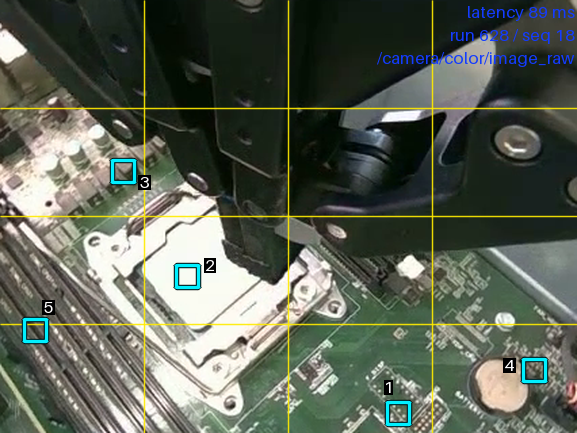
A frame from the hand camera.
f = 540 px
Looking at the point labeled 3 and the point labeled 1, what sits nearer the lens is the point labeled 1.
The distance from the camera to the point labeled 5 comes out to 22 cm.
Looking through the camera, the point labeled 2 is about 22 cm away.
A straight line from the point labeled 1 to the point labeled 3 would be 16 cm long.
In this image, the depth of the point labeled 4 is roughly 21 cm.
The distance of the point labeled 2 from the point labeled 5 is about 7 cm.
